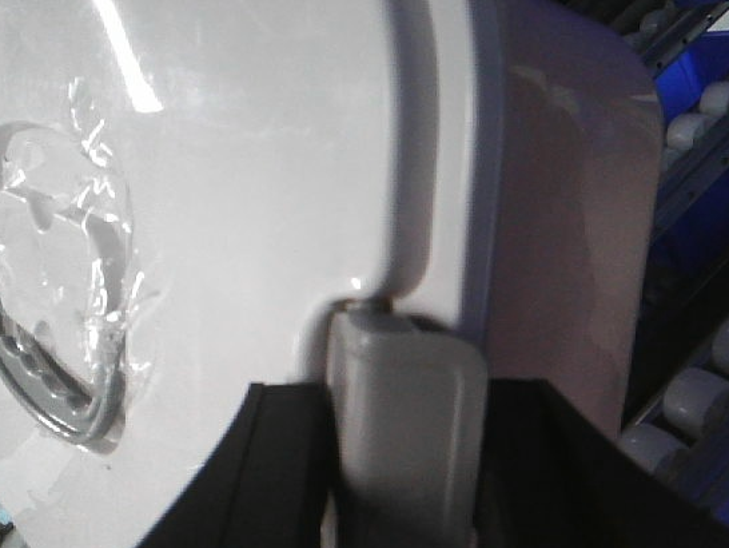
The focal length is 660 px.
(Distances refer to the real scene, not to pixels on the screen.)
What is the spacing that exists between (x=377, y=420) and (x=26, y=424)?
194mm

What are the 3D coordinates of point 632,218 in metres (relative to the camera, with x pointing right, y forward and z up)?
(0.056, 0.137, 0.012)

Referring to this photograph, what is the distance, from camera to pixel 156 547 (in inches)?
2.80

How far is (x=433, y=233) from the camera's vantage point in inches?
4.17

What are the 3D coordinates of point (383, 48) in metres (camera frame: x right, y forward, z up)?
(0.003, 0.104, 0.036)

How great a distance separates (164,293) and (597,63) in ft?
0.356

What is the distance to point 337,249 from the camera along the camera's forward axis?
4.60 inches

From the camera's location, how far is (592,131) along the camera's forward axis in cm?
12.4

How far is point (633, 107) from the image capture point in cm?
13.2

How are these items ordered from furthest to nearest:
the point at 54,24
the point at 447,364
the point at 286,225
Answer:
the point at 54,24
the point at 286,225
the point at 447,364

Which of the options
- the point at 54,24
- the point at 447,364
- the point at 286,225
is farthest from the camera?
the point at 54,24

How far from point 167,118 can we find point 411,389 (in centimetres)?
8.8

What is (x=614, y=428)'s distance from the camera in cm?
15.0

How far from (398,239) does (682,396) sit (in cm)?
25.3

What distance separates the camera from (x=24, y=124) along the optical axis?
195mm

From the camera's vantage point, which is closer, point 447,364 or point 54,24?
point 447,364

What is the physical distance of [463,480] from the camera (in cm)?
9.5

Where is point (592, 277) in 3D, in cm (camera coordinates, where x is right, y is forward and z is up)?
(4.6, 13.3, -0.1)

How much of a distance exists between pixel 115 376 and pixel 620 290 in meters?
0.130

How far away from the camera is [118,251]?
17.2cm

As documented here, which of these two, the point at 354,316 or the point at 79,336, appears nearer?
the point at 354,316

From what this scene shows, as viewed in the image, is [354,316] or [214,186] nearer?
[354,316]
